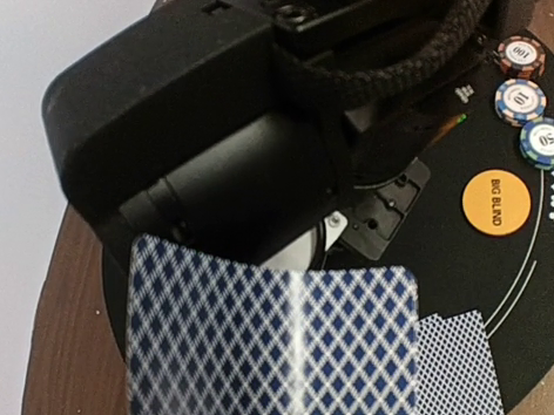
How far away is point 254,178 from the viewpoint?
85 millimetres

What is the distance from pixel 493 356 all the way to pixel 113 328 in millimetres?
337

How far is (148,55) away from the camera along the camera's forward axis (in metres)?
0.076

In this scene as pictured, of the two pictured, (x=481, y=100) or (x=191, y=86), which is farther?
(x=481, y=100)

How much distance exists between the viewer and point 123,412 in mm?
318

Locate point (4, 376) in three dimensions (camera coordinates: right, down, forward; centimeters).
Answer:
(-35.2, 20.8, 39.0)

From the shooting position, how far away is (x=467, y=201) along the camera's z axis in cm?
25.4

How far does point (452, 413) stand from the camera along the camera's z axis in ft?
0.670

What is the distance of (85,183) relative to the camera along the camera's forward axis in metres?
0.068

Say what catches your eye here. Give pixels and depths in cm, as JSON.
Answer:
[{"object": "orange round disc", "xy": [495, 203], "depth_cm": 24.3}, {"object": "blue-diamond-backed card", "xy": [276, 387], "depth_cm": 6.3}]

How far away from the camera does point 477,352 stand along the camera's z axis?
0.212m

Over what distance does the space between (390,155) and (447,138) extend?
18.7 centimetres

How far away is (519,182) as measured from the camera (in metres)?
0.240

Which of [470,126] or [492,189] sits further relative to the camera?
[470,126]

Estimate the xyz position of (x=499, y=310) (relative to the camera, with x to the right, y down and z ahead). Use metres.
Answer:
(0.141, 0.064, 0.217)

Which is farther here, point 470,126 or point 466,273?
point 470,126

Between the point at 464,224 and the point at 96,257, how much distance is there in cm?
37.5

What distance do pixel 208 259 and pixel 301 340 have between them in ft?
0.071
